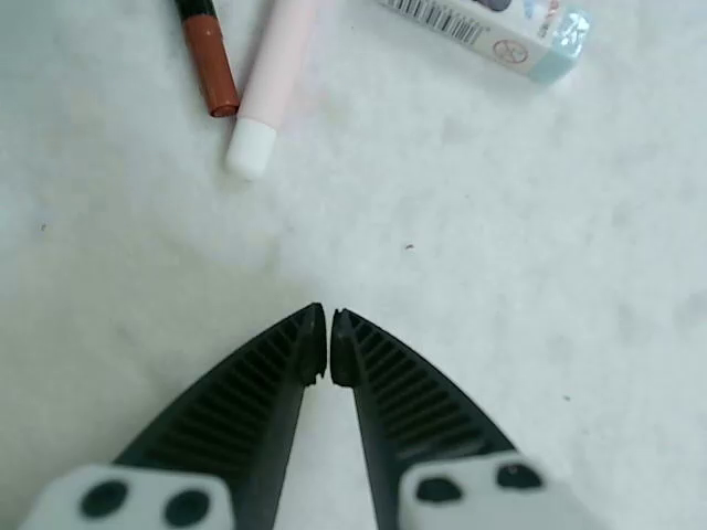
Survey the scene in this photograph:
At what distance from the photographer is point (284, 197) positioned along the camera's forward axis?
173mm

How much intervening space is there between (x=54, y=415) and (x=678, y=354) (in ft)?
0.733

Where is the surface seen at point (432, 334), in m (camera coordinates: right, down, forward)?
(0.024, 0.025, 0.178)

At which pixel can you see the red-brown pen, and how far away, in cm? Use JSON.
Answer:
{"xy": [208, 55], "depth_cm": 16.2}

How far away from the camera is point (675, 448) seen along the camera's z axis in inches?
7.63

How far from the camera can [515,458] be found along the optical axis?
83 millimetres

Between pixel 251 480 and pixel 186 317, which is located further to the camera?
pixel 186 317

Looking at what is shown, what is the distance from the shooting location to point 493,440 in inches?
3.48

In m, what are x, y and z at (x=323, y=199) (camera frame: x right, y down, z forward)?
(-0.015, -0.023, 0.176)

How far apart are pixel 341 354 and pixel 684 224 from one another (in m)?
0.162

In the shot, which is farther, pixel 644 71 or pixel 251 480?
pixel 644 71

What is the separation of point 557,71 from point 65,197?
0.584ft

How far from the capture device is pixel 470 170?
188 mm

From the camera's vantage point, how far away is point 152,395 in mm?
157

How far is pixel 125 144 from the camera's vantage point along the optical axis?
0.164 meters

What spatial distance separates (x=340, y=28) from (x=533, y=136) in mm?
84

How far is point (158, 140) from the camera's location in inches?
6.54

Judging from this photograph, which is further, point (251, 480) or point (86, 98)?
point (86, 98)
